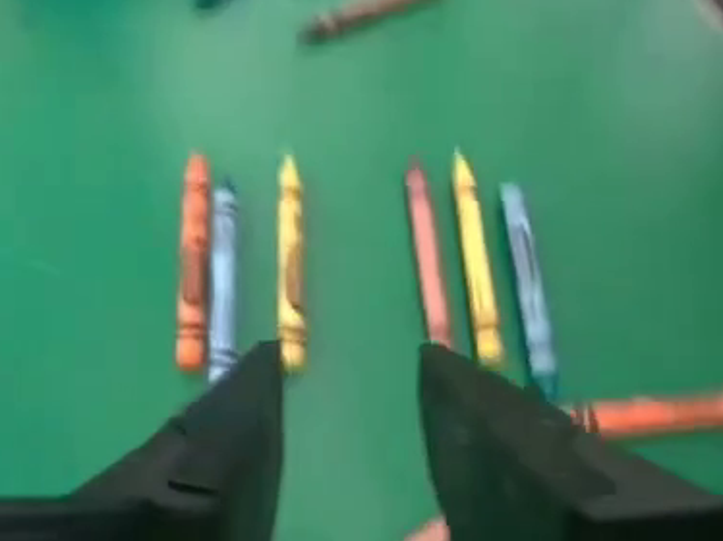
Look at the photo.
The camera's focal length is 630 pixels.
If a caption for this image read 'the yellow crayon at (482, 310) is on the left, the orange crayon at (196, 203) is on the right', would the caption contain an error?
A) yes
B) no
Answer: A
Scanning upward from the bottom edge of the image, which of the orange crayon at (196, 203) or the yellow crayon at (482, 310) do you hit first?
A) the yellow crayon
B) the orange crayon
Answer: A
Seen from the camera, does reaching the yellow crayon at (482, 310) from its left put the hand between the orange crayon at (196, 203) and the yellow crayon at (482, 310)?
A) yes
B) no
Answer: A
